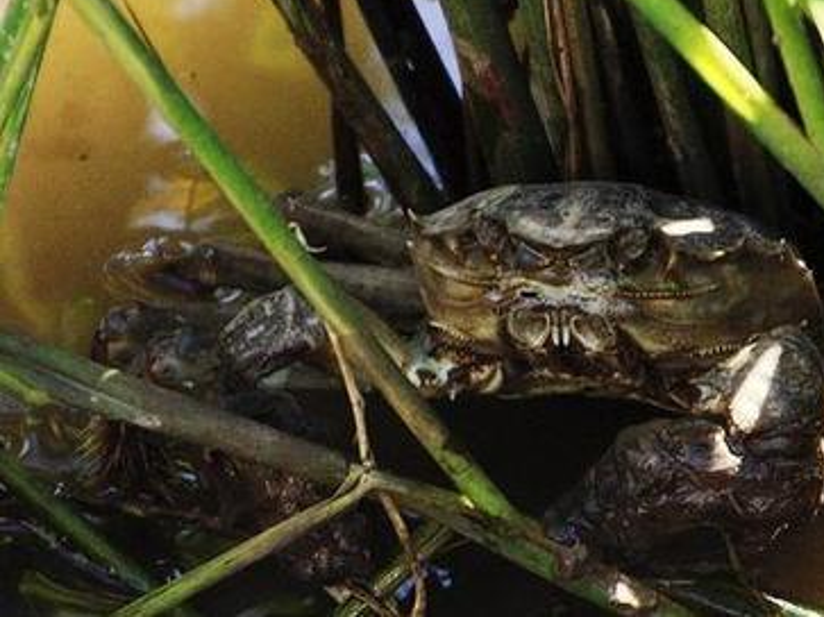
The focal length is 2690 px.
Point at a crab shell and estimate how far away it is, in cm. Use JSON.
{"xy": [602, 277], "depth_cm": 42.1}
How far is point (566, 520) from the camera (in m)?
0.412
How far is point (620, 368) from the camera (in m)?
0.426
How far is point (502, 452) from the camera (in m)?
0.458
